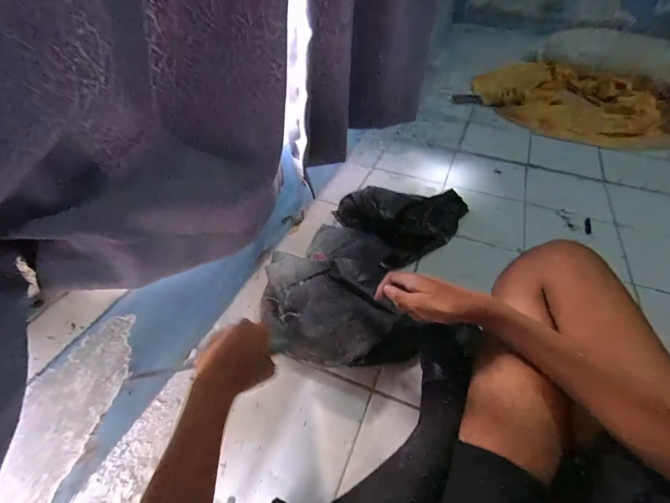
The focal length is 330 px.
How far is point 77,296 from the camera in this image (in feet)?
1.064

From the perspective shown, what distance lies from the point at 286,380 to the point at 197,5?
18.21 inches

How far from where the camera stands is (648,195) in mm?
924

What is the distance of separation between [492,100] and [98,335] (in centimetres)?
141.1

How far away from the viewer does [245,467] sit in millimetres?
433

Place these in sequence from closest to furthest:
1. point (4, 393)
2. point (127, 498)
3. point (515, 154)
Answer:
point (4, 393) → point (127, 498) → point (515, 154)

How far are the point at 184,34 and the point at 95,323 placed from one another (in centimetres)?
29.9

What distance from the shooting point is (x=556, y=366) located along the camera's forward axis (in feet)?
1.176

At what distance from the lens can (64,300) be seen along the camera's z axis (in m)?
0.316

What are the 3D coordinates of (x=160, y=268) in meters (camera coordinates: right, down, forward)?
(-0.189, 0.019, 0.361)

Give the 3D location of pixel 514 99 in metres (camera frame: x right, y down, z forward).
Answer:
(0.665, -0.564, 1.241)

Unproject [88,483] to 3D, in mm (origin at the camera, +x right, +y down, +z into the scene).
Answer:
(-308, 290, 420)

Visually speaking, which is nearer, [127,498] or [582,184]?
[127,498]

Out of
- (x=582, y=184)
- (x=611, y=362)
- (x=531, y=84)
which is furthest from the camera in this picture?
(x=531, y=84)

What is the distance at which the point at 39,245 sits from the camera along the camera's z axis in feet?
0.962

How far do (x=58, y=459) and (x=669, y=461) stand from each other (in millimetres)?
605

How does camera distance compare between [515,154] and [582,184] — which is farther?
[515,154]

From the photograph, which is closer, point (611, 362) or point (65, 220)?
point (65, 220)

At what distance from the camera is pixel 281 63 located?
308 millimetres

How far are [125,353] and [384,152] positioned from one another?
2.758 feet

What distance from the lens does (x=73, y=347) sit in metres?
0.341

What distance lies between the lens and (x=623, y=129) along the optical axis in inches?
46.46

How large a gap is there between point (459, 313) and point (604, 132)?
4.000 ft
